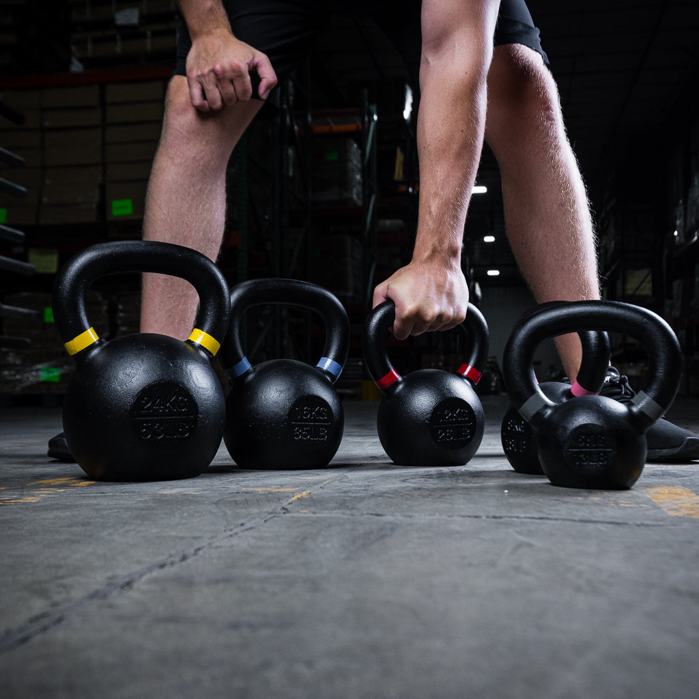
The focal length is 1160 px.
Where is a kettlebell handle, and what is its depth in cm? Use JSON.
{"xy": [139, 263], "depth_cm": 136.1}
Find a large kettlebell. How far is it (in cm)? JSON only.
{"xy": [141, 371], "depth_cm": 130.6}
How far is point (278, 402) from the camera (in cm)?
144.2
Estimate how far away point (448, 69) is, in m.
1.492
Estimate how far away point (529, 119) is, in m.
1.675
